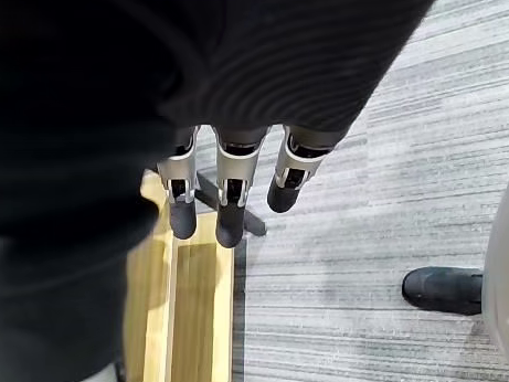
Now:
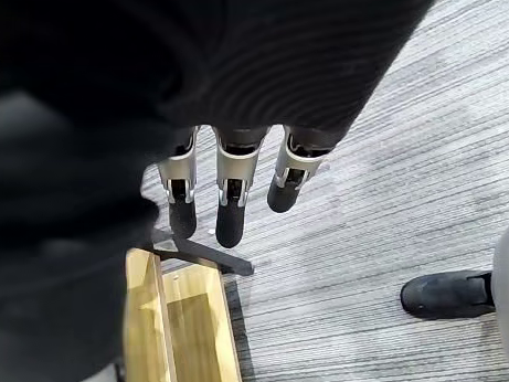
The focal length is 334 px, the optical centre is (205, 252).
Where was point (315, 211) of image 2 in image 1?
[340, 184]
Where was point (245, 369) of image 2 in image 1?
[237, 323]
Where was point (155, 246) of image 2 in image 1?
hidden
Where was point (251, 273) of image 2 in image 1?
[263, 234]
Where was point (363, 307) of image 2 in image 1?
[364, 286]
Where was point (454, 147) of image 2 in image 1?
[496, 144]
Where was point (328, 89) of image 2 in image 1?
on the gripper
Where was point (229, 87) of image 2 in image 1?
on the gripper
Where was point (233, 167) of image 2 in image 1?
on the gripper
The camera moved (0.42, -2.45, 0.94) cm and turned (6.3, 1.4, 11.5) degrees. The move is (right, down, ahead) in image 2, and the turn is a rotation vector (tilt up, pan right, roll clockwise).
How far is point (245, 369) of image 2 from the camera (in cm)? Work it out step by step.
Match in image 1: (237, 323)
Lens distortion: small
Corrected for the turn = (237, 323) rotated by (-6.3, -1.4, -11.5) degrees = (247, 355)
Disparity in y = 355 - 369 = -14 px
Pixels from centre = 355 - 252 = 103 px
Depth = (focal length * move down - pixels from centre * move ahead) / disparity = (334 * (-2.45) - 103 * 0.94) / (-14) = (-818.3 - 96.82) / (-14) = -915.12 / (-14) = 65.4 cm
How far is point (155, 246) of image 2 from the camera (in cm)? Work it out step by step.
Match in image 1: hidden, so can't triangulate
Depth by eye ≈ 41.8 cm
